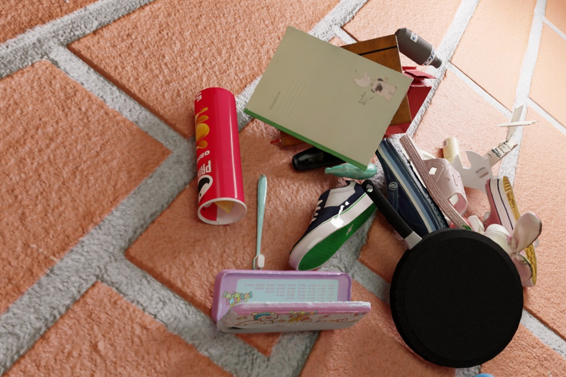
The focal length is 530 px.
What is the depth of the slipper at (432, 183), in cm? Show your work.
Opposite edges: (400, 137), (462, 228)
Real size across the view ≈ 20.9 cm
Size in pixels = sqrt((462 - 400)^2 + (228 - 137)^2) = 110 px
Distance from the camera = focal length * real size / size in pixels = 530 * 20.9 / 110 = 100.7 cm
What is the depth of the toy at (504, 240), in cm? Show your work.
Opposite edges: (469, 216), (533, 285)
Real size across the view ≈ 18.0 cm
Size in pixels = sqrt((533 - 469)^2 + (285 - 216)^2) = 94 px
Distance from the camera = focal length * real size / size in pixels = 530 * 18.0 / 94 = 101.5 cm
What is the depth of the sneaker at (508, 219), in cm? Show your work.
Opposite edges: (489, 178), (528, 287)
Real size across the view ≈ 23.8 cm
Size in pixels = sqrt((528 - 489)^2 + (287 - 178)^2) = 116 px
Distance from the camera = focal length * real size / size in pixels = 530 * 23.8 / 116 = 108.7 cm
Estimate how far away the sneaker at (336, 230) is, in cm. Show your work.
Opposite edges: (363, 189), (289, 263)
Real size across the view ≈ 17.2 cm
Size in pixels = sqrt((363 - 289)^2 + (263 - 189)^2) = 105 px
Distance from the camera = focal length * real size / size in pixels = 530 * 17.2 / 105 = 86.8 cm
